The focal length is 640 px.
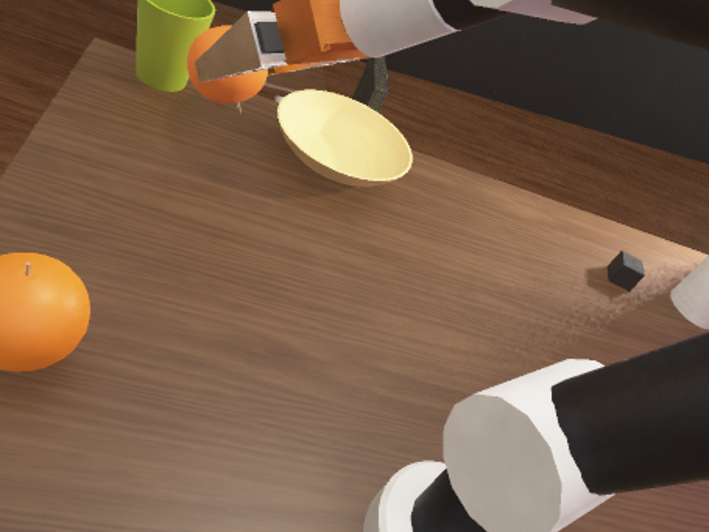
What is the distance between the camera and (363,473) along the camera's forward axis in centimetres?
48.4

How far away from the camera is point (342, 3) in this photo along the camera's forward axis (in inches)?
18.30

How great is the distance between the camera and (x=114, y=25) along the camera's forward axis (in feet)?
8.348

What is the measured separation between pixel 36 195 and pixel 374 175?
0.369m

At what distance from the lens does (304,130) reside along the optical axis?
777 millimetres

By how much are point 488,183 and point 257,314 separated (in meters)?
0.452

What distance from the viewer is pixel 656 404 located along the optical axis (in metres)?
0.275

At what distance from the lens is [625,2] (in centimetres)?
31.5

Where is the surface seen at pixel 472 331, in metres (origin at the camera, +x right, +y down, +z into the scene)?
(0.122, 0.067, 0.648)

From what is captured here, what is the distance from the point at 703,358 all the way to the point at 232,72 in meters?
0.404

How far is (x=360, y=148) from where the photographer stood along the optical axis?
802mm

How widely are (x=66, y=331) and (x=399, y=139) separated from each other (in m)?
0.491

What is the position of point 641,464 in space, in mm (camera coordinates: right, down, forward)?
(132, 91, 287)

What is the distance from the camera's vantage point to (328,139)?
0.790 meters
